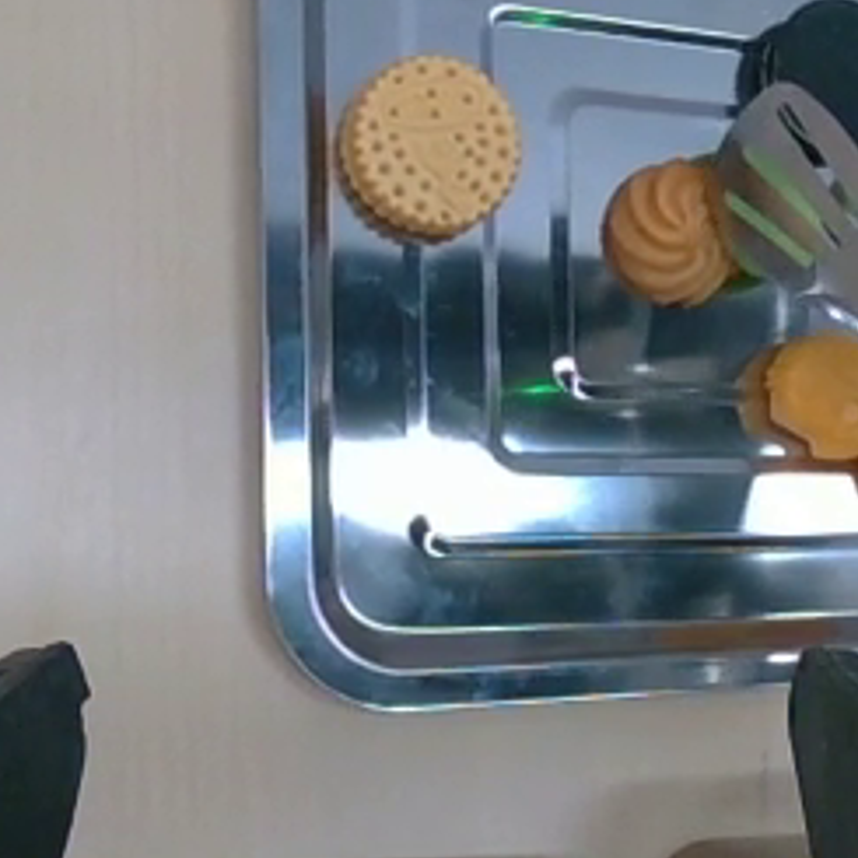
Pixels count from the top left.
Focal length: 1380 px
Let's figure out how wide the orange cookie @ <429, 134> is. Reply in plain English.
Side to side, the width of the orange cookie @ <429, 134> is about 4.9 cm.
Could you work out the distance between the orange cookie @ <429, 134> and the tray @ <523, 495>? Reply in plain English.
The vector from the orange cookie @ <429, 134> to the tray @ <523, 495> has a length of 10.1 cm.
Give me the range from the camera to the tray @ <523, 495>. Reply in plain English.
The tray @ <523, 495> has a depth from the camera of 38.4 cm.
